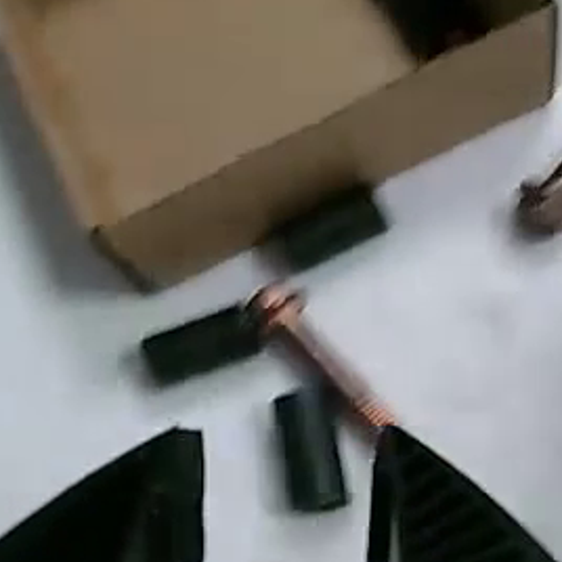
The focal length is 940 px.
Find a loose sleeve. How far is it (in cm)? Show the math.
Location: (311, 445)
Edge pixels: (298, 389), (320, 511)
Span in the image = sqrt((320 - 298)**2 + (511 - 389)**2) = 124 px
Real span ~ 3.6 cm
Distance = focal length * real span / span in the image = 940 * 3.6 / 124 = 27.3 cm
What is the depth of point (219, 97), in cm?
34.3
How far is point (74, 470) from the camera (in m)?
0.29
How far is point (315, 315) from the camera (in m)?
0.30
